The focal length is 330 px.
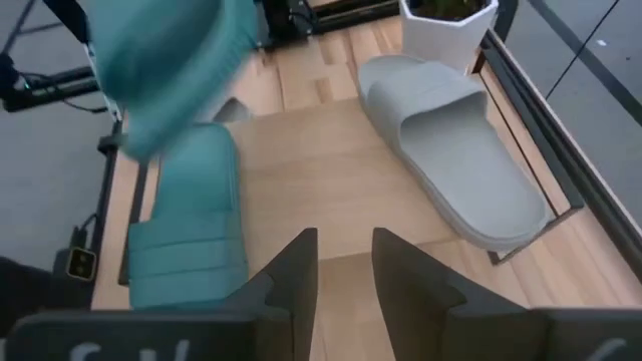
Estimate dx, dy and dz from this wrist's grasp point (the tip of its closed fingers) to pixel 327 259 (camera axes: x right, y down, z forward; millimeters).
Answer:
(-1, 57, 207)

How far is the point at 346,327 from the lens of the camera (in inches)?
16.14

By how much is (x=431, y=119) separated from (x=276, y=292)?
302 mm

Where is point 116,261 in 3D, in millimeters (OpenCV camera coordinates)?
(-314, 125, 504)

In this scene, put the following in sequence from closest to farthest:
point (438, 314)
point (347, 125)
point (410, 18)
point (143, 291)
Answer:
1. point (438, 314)
2. point (143, 291)
3. point (347, 125)
4. point (410, 18)

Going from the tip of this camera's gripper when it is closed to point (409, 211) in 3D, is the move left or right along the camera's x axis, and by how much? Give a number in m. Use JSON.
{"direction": "right", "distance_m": 0.081}

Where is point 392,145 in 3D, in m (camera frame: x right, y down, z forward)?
(0.077, -0.037, 0.335)

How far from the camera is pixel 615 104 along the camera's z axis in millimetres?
1437

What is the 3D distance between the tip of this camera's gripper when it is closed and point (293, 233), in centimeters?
22.9

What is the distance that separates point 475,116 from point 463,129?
0.019 m

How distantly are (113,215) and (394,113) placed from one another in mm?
498

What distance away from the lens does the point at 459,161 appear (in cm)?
30.6

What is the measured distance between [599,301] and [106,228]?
70.6cm

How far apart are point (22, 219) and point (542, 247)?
2.147 m

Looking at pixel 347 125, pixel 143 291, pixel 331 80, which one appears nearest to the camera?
pixel 143 291

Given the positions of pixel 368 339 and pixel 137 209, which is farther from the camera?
pixel 368 339

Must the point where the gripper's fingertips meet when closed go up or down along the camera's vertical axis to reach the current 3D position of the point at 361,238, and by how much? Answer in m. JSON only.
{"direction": "down", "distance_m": 0.037}

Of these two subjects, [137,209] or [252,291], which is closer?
[252,291]

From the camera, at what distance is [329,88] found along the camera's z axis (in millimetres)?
614

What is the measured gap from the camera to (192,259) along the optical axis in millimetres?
268

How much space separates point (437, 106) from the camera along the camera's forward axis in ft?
0.980

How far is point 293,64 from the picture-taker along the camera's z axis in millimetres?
662

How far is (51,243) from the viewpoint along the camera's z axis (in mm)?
1518

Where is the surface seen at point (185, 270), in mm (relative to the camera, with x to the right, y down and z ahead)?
(-109, 73, 266)

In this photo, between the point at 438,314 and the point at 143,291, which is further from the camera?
the point at 143,291

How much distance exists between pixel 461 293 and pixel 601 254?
0.481 metres

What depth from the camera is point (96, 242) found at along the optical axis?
52.3 cm
